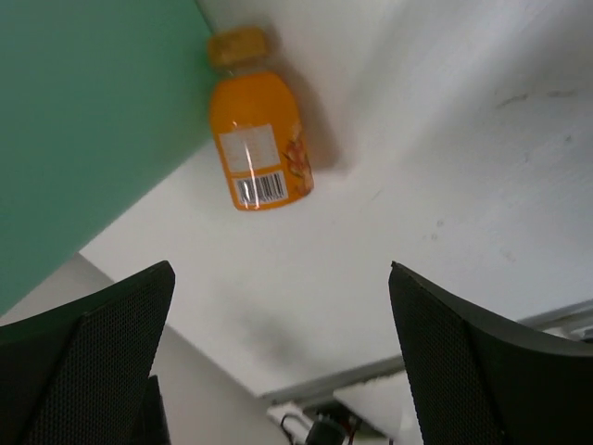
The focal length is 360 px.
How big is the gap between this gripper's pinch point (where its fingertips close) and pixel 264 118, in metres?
0.12

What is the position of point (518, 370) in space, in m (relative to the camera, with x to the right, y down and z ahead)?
(0.038, 0.025, 0.062)

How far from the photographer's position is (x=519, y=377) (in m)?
0.06

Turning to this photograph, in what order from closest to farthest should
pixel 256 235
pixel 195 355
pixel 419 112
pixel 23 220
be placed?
1. pixel 23 220
2. pixel 419 112
3. pixel 256 235
4. pixel 195 355

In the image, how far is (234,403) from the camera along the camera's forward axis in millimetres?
940

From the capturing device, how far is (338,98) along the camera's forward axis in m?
0.25

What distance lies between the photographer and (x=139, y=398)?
0.12m

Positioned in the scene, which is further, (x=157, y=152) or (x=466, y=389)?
(x=157, y=152)

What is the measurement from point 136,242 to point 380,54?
0.55 m

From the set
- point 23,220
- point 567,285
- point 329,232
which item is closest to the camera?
point 23,220

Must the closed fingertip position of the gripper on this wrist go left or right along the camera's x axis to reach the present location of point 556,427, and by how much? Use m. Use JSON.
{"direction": "right", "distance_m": 0.048}

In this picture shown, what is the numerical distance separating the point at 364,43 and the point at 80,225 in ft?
0.65

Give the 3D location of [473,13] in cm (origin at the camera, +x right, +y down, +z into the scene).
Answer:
(8.7, -10.6, 17.8)

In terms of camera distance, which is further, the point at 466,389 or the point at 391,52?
the point at 391,52

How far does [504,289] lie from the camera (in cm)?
28.0

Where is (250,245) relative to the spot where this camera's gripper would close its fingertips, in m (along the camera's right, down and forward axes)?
(-0.049, 0.004, 0.285)

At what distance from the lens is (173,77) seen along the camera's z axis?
0.24m

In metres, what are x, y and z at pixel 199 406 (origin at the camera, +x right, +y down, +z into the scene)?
(-0.245, 0.449, 0.908)

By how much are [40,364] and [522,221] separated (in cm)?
25.9

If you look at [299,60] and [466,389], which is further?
[299,60]

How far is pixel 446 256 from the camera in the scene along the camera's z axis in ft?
0.95

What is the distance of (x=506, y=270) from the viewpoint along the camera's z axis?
0.876 feet

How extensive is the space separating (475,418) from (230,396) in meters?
0.98

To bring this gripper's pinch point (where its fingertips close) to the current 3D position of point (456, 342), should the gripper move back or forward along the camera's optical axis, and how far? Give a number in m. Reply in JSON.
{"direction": "back", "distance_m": 0.063}

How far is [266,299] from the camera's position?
0.51 m

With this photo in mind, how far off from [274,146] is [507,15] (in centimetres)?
13.9

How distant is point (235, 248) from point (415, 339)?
1.194 feet
